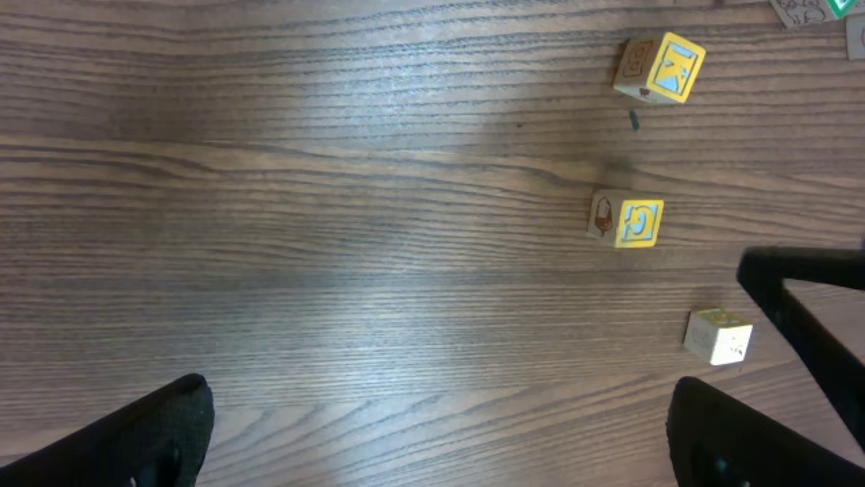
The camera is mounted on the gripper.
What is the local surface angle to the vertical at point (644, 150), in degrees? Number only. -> 90
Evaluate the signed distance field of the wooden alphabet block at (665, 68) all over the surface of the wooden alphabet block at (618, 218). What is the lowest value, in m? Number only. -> 0.053
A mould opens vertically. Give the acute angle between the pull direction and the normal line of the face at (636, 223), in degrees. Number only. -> 6
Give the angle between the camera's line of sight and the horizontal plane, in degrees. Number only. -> 67
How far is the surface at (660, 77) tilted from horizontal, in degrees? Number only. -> 1
